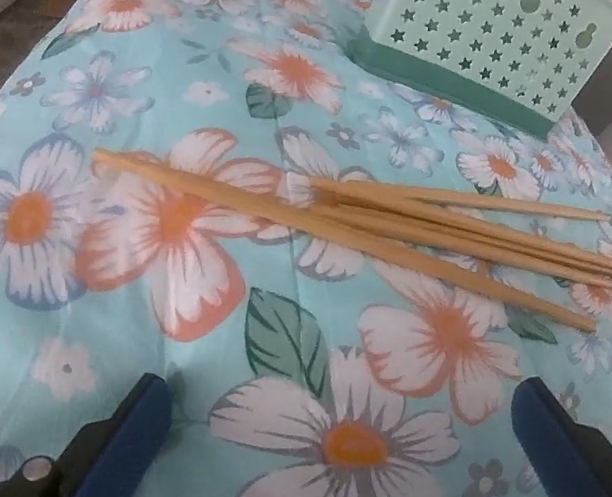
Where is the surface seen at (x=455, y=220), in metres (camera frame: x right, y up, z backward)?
(0.064, 0.013, -0.175)

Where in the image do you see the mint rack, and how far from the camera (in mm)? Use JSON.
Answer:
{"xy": [494, 33], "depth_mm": 249}

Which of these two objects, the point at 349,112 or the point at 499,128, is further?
the point at 499,128

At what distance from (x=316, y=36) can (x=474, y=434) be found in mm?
257

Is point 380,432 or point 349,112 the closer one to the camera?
point 380,432

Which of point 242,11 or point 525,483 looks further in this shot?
point 242,11

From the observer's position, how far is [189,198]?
0.139 m

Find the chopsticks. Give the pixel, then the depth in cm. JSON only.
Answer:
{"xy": [371, 225], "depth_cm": 15.8}

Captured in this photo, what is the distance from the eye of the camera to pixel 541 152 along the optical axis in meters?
0.279

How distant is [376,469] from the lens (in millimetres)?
104

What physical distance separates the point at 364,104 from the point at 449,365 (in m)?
0.155

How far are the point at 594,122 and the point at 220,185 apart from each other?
7.686 ft

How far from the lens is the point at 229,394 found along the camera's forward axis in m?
0.103

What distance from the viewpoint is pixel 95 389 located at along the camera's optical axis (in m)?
0.091

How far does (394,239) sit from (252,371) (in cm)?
8.2

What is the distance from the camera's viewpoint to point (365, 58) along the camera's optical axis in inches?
10.50

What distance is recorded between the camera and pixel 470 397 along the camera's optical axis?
0.421 ft

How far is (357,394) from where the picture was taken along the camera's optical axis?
116 mm

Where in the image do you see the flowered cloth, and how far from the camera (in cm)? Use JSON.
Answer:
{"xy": [75, 327], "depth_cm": 9.9}

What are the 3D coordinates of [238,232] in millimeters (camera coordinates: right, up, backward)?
(-22, 5, -137)
